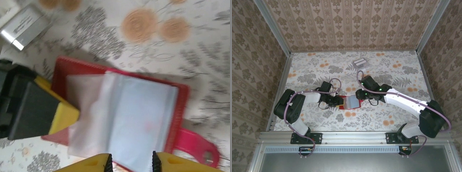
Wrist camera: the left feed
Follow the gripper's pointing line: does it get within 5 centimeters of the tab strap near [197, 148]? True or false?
False.
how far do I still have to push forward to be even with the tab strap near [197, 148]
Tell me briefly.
7.1 centimeters from the fingertips.
